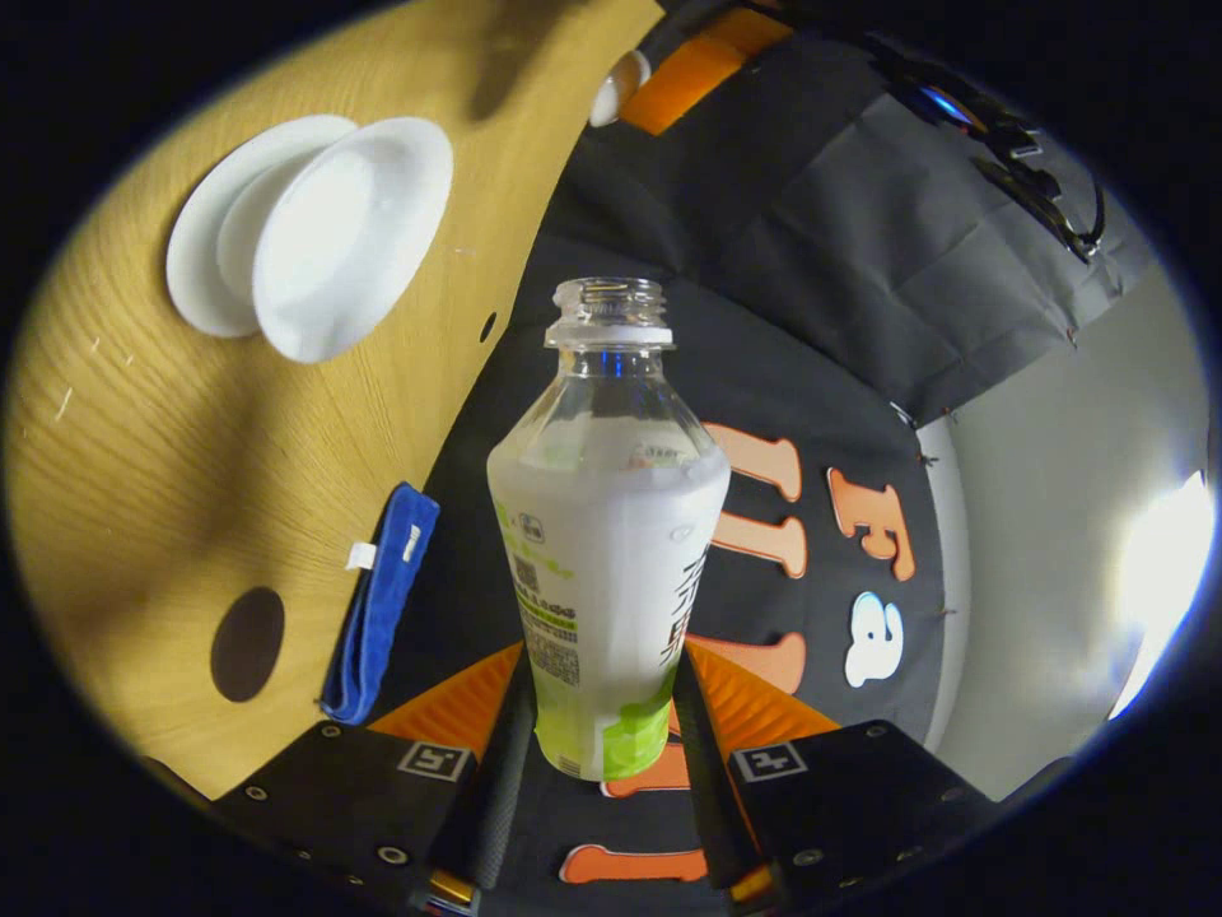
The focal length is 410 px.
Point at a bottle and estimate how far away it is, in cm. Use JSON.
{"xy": [606, 469], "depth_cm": 8.1}
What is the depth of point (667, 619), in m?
0.10
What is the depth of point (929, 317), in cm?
79.3
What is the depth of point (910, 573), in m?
0.83
